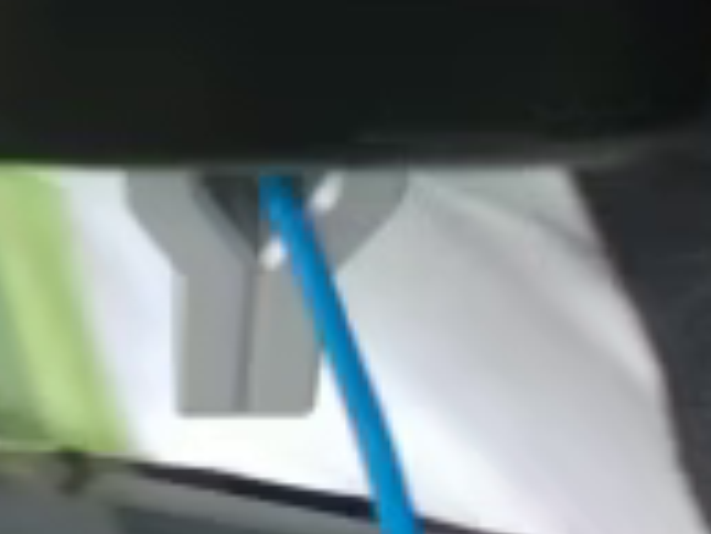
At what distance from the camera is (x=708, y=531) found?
0.611m

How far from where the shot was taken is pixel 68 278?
16.54 inches

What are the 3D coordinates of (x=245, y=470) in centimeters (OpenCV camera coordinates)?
(-2.8, 5.2, 42.6)

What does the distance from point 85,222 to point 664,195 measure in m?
0.340

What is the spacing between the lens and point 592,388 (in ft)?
2.048

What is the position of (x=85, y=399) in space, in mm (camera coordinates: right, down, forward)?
(-64, 32, 393)

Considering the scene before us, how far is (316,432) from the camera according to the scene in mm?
461

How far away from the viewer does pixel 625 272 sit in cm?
71.5

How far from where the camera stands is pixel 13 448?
361 millimetres

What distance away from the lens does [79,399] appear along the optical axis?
0.392m

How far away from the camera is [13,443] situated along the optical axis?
36.4 centimetres

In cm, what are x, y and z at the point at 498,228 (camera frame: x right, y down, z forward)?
(5.5, -1.5, 66.8)

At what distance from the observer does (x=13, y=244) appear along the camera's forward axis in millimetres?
412
